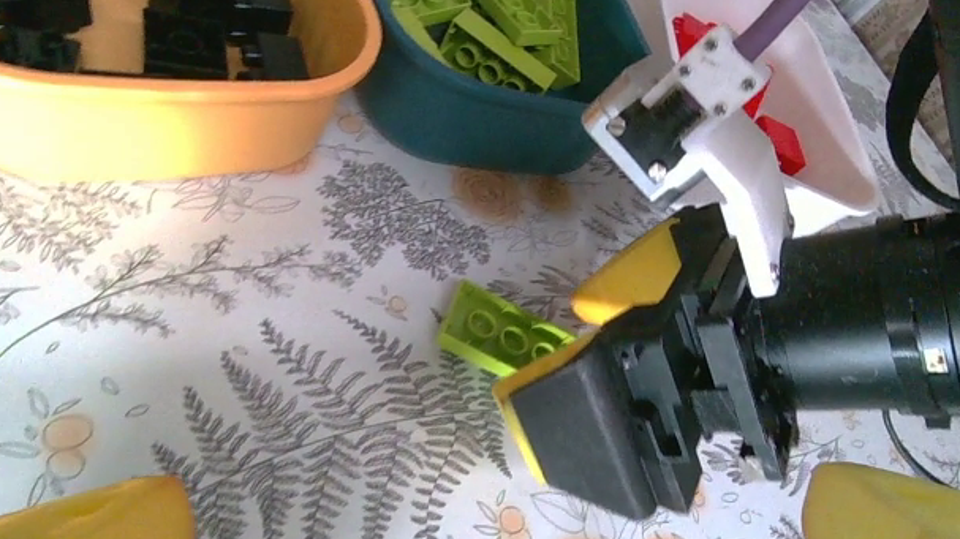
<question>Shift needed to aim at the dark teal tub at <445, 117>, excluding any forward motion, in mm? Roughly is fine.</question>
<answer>21 to the left, then 13 up</answer>
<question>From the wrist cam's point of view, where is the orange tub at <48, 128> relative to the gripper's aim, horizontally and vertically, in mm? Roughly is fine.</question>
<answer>138 to the left, then 30 up</answer>
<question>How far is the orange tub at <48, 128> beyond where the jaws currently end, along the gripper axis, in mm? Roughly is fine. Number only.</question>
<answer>120</answer>
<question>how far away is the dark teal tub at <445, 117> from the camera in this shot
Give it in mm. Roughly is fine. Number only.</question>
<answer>284</answer>
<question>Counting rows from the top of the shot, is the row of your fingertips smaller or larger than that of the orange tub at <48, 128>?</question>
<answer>larger</answer>
